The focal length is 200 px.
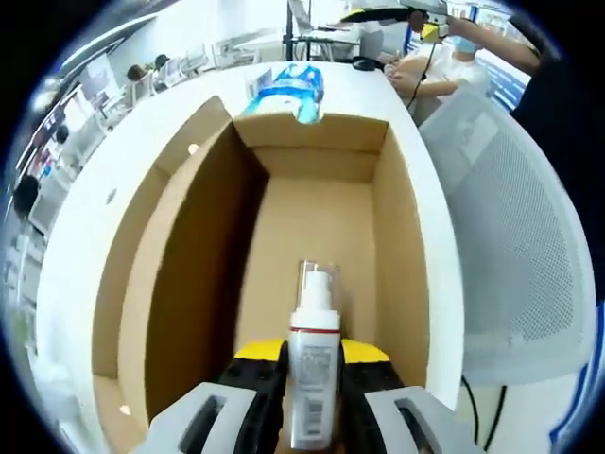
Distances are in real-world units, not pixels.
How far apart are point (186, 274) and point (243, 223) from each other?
9.5 cm

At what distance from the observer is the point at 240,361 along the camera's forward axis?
0.08m

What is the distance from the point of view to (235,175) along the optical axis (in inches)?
7.12

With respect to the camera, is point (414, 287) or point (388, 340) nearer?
point (414, 287)

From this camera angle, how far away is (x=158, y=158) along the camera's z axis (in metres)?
0.20

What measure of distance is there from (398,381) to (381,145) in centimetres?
20.0

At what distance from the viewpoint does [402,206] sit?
135 millimetres

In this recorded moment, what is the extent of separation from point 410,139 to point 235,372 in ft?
1.26

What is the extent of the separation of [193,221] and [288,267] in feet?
0.32

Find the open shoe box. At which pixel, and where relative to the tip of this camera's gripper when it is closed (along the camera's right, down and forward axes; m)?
(189, 255), offset (-0.086, -0.045, -0.001)

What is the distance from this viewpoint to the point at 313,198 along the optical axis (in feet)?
0.73

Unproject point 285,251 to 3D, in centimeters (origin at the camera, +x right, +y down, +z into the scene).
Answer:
(-2.7, 0.2, 19.8)

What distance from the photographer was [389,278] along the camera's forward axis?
0.491ft

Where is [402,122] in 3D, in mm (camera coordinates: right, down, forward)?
(176, -249, 309)

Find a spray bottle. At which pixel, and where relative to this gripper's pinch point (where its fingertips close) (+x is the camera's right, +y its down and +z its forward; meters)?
[313, 378], offset (0.003, 0.017, -0.036)

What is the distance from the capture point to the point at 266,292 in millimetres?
181

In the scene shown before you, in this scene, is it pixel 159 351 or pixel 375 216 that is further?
pixel 375 216

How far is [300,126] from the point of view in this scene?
0.16 metres

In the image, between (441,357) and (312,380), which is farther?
(441,357)
